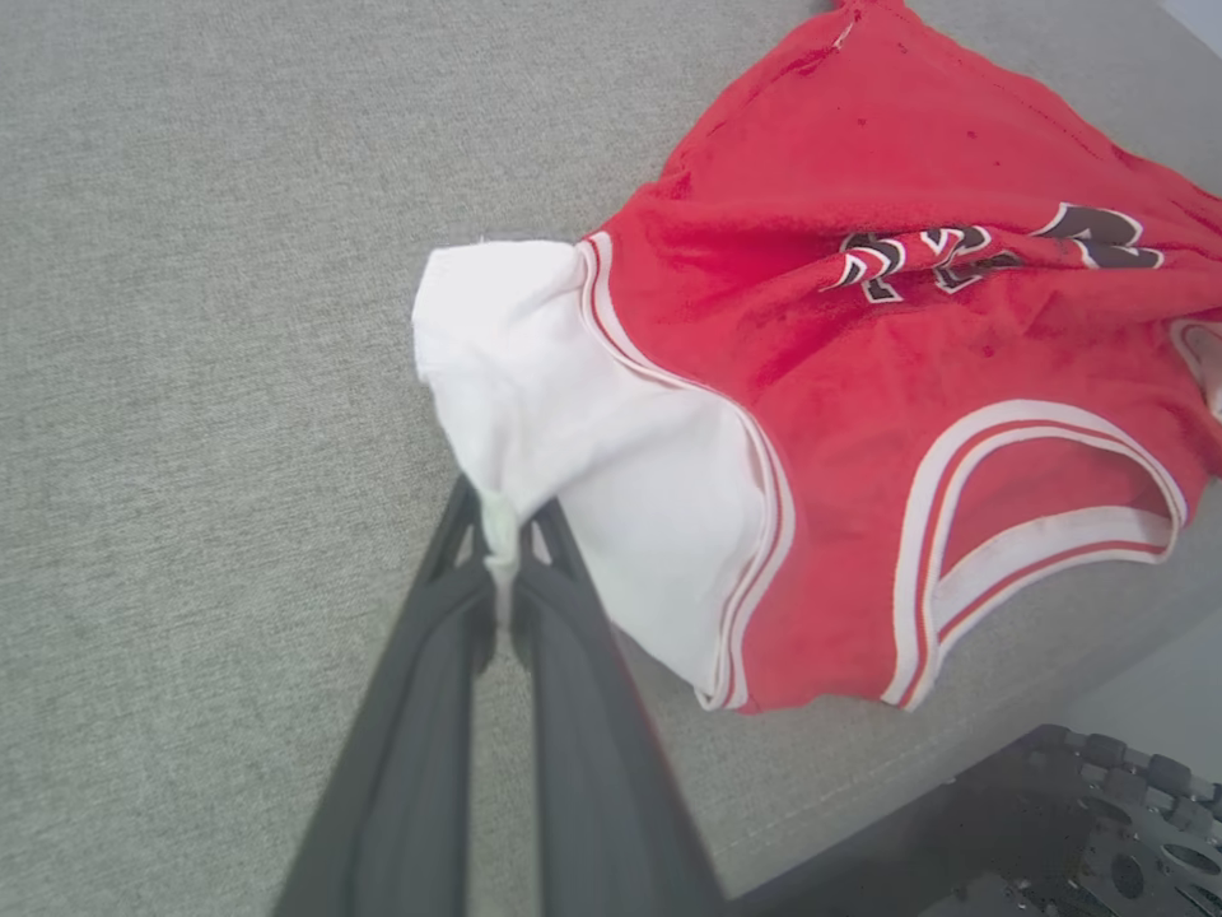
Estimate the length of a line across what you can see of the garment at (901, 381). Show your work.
Real span ≈ 22.8 cm
Edge pixels: (715, 101), (1034, 581)
Span in the image = sqrt((1034 - 715)^2 + (581 - 101)^2) = 576 px
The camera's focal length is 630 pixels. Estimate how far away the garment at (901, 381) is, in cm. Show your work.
Depth = focal length * real span / span in the image = 630 * 22.8 / 576 = 24.9 cm
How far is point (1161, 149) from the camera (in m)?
0.330
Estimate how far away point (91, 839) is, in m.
0.151
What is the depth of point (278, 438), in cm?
19.0
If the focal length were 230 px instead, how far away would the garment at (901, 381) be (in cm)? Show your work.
Depth = focal length * real span / span in the image = 230 * 22.8 / 576 = 9.1 cm
